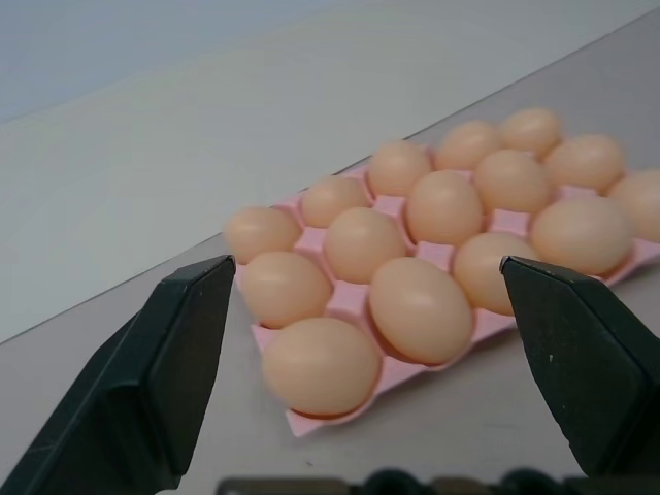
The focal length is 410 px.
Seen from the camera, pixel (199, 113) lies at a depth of 423 mm.
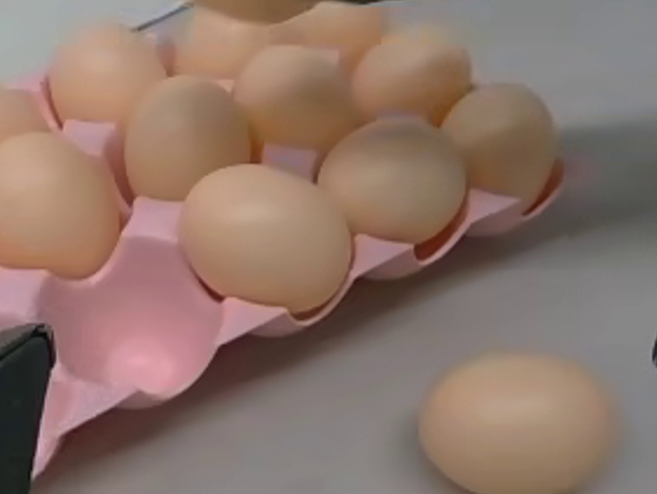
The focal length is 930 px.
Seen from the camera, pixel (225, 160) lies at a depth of 277 mm.
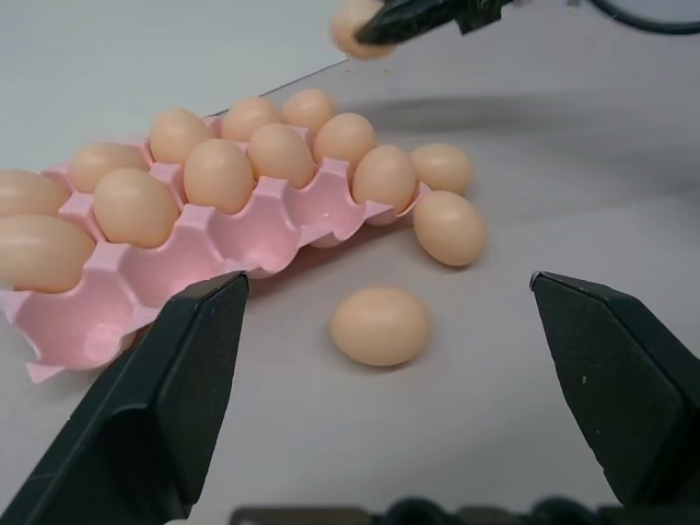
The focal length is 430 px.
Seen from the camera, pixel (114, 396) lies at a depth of 58 mm.
